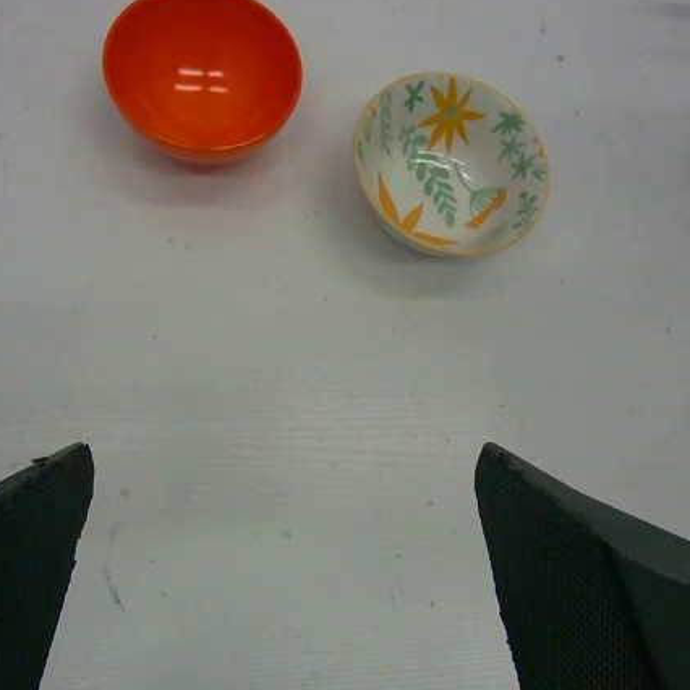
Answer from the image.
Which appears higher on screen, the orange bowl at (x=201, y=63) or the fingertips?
the orange bowl at (x=201, y=63)

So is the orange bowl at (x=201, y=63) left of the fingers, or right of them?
left

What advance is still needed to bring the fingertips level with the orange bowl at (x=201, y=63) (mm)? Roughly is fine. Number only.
326

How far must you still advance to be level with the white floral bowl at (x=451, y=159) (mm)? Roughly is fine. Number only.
309

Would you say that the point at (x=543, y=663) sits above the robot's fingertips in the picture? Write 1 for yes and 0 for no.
0

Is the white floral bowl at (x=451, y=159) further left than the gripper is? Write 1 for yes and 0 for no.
0

